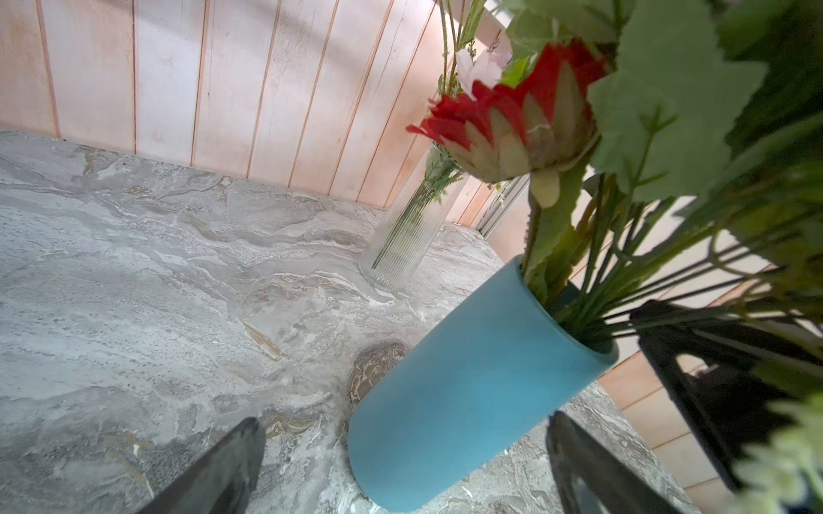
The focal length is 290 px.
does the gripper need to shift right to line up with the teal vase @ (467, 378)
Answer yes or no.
Yes

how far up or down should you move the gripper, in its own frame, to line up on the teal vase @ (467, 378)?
Down 1.9 inches

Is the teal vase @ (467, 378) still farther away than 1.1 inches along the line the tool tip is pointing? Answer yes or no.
Yes

